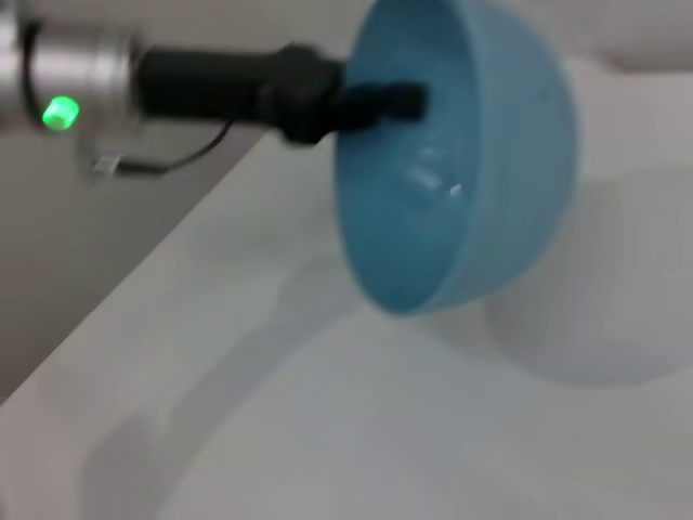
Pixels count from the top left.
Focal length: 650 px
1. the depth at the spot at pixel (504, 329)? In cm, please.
38.0 cm from the camera.
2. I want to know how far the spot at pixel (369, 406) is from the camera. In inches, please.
I'd estimate 15.6 in.
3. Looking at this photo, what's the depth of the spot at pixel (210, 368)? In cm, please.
I'd estimate 52.5 cm.
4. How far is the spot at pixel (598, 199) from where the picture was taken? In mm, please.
Close to 409 mm.
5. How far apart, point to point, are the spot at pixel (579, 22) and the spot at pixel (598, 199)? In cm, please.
Close to 17.9 cm.
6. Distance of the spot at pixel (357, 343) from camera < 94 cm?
yes
